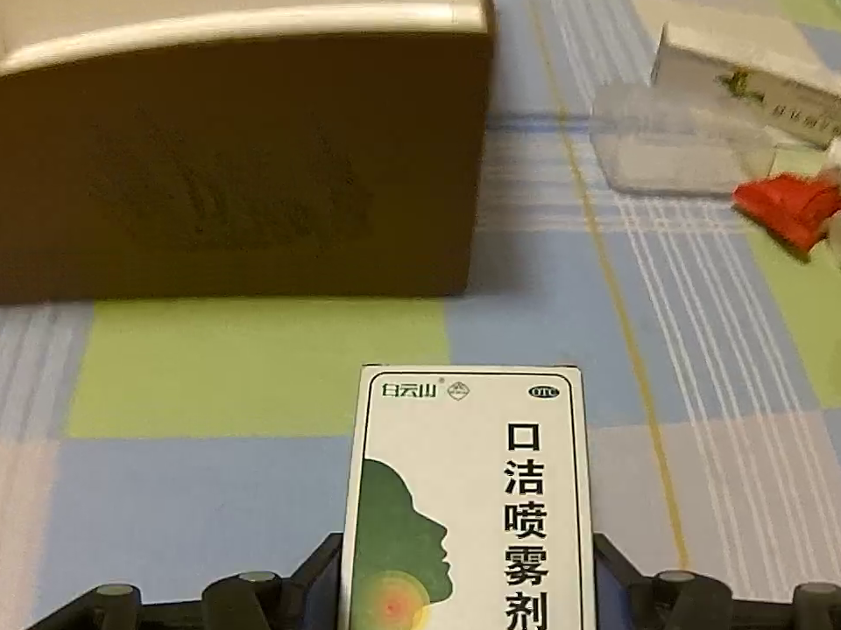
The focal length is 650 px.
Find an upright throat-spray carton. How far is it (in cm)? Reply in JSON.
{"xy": [468, 536], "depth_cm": 13.3}
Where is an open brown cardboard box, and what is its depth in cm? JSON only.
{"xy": [153, 186], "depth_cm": 18.9}
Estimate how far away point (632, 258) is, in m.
0.271
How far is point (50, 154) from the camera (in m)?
0.170
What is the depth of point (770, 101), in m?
0.318
